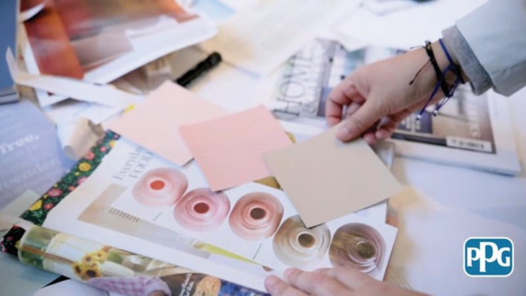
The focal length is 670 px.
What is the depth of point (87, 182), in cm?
67.9
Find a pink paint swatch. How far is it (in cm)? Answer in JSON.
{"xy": [165, 121], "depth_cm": 74.3}
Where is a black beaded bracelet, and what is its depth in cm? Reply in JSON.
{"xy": [440, 78], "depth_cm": 70.2}
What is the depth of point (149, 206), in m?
0.66
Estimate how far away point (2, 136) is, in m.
0.72
